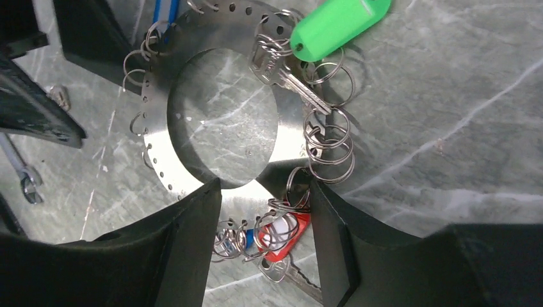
### Where's the green-tagged key relative to the claw, left or right? Format: JSON
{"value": "right"}

### Give the horizontal offset in the image from the fingertips to the red tag. Report lengths in metres. Format: JSON Positive means right.
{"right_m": 0.006}

### what's the forward distance to the green-tagged key from the fingertips along the approach axis
Report lengths in metres. Format: JSON
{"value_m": 0.039}

